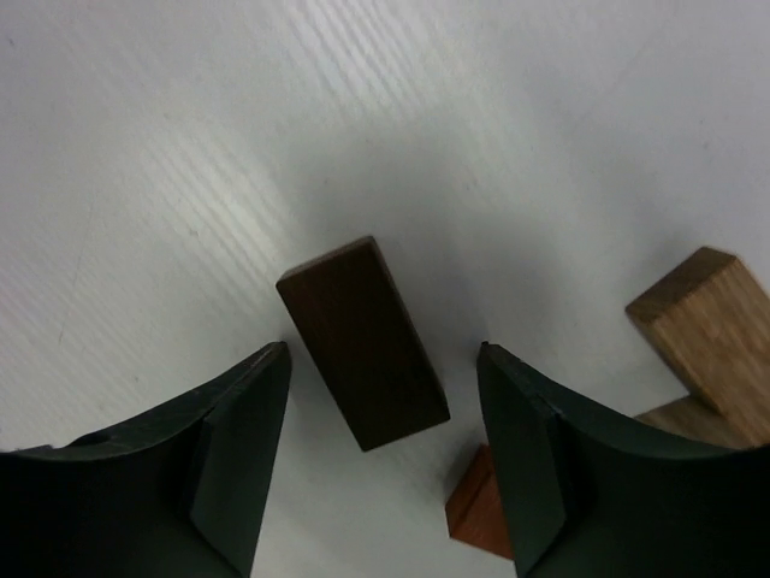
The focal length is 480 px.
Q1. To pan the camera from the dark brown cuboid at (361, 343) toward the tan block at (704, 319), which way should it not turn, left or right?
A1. left

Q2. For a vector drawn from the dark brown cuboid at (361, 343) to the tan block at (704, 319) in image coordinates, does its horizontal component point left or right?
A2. right

